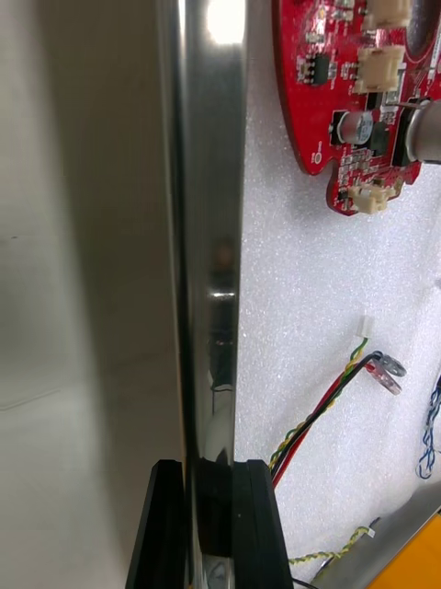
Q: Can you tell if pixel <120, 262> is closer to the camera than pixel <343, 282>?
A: yep
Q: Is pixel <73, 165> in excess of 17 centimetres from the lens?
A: nope
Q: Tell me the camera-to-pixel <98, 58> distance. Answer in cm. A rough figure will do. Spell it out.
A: eight centimetres
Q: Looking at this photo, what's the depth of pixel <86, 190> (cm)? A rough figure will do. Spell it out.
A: nine centimetres
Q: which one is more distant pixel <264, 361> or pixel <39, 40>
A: pixel <264, 361>
